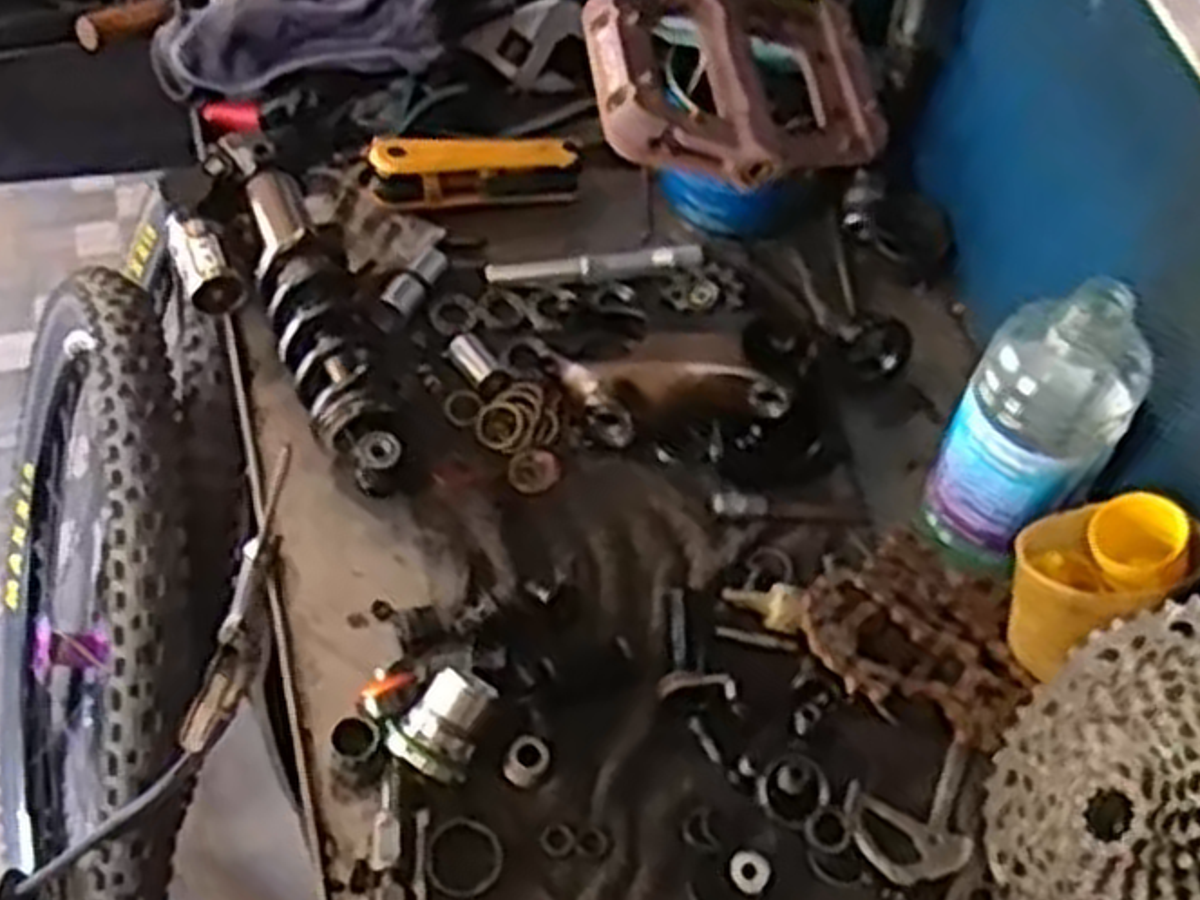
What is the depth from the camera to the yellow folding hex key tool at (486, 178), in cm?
81.4
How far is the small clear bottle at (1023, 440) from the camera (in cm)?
65.2
